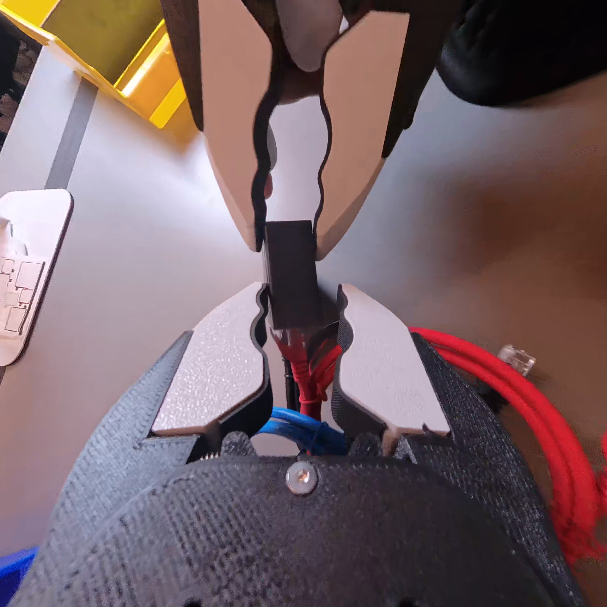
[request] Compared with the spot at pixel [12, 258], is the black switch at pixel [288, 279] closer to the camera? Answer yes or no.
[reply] Yes
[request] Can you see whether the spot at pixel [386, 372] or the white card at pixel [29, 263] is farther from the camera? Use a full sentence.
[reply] For the spot at pixel [386, 372] versus the white card at pixel [29, 263], the deeper object is the white card at pixel [29, 263].
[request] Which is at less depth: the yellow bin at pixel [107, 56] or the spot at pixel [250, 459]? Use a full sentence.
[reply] Between the yellow bin at pixel [107, 56] and the spot at pixel [250, 459], the one more in the foreground is the spot at pixel [250, 459].
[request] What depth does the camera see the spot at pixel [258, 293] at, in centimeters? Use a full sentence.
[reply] The distance between the lens and the spot at pixel [258, 293] is 11.4 centimeters.
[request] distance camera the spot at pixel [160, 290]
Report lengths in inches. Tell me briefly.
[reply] The spot at pixel [160, 290] sits 10.0 inches from the camera.
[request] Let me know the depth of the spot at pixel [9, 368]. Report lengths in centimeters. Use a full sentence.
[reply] From where the picture was taken, the spot at pixel [9, 368] is about 29.5 centimeters away.
